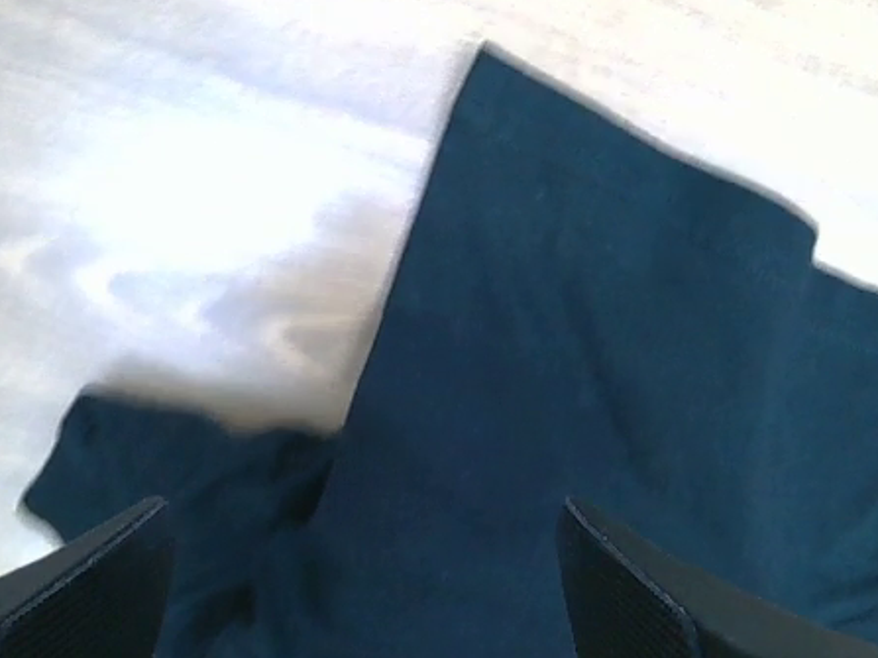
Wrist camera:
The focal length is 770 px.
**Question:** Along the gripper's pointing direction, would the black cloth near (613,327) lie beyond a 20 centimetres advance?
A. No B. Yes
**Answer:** A.

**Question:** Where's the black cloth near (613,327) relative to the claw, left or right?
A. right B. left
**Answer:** A.

